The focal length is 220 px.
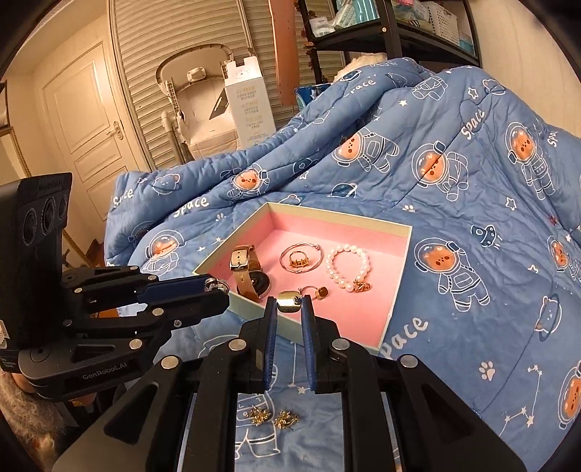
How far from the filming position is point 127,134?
4.643ft

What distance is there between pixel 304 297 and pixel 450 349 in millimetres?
156

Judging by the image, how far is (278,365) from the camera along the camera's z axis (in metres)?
0.175

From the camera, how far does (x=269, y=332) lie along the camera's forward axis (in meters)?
0.088

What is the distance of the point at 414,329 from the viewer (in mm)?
174

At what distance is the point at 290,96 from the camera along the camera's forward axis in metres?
0.712

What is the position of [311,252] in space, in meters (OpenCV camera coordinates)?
(0.027, 0.009, 0.284)

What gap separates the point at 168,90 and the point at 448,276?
145.5 cm

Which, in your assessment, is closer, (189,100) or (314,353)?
(314,353)

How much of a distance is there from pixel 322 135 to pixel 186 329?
0.367m

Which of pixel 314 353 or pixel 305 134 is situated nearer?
pixel 314 353

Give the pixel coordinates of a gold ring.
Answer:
(288, 300)

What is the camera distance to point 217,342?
200mm

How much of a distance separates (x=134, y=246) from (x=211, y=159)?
0.236 metres

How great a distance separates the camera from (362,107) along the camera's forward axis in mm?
344

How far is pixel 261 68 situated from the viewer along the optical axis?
3.764 ft

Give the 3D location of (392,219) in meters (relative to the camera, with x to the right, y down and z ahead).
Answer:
(0.149, -0.038, 0.299)

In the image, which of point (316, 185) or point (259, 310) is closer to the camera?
point (259, 310)
